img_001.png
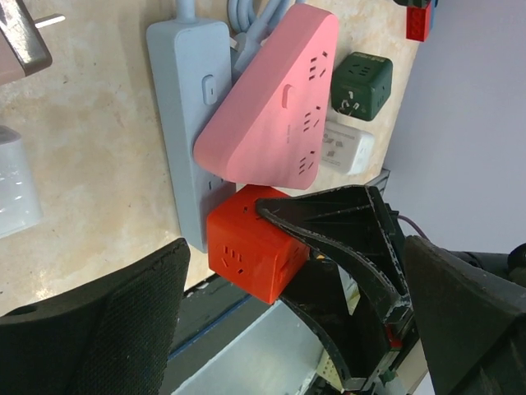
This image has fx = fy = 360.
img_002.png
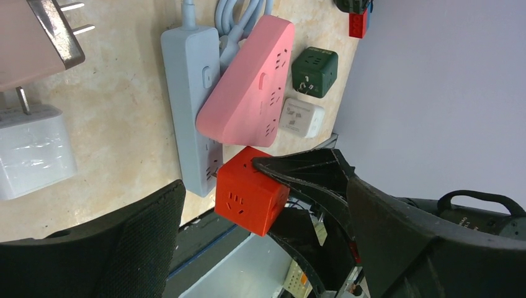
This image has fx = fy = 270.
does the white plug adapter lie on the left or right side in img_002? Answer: left
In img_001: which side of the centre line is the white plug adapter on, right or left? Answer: right
